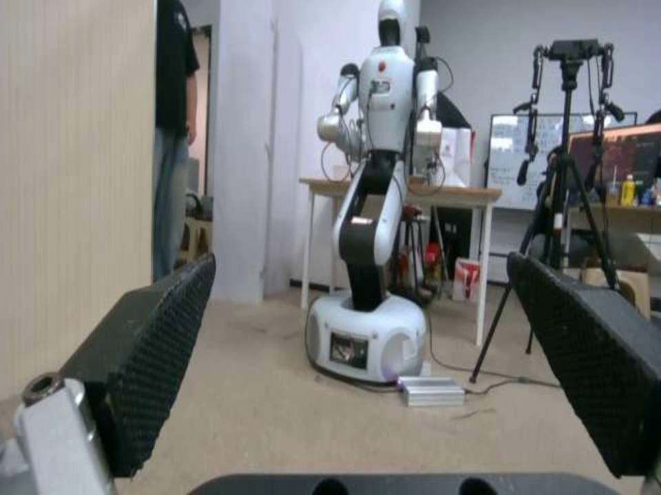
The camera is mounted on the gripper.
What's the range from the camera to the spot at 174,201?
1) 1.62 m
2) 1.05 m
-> 1
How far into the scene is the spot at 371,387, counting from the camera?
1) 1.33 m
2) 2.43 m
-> 1
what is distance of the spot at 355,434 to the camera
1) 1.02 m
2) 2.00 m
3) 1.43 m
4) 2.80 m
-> 1
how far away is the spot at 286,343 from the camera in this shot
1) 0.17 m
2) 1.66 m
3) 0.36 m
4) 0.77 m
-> 2
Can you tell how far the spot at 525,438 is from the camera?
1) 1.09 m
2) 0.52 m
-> 1
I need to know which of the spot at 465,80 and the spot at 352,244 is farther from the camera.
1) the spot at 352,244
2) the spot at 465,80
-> 2
